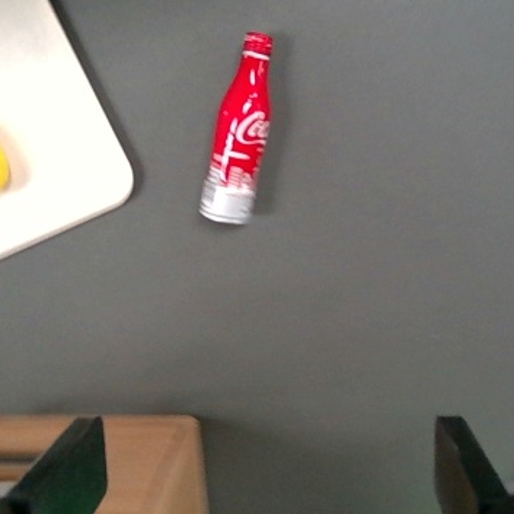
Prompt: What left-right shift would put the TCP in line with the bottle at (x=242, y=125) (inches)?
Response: 1.8 inches to the left

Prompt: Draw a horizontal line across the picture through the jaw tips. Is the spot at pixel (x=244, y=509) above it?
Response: no

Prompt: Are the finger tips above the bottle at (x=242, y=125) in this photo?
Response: no

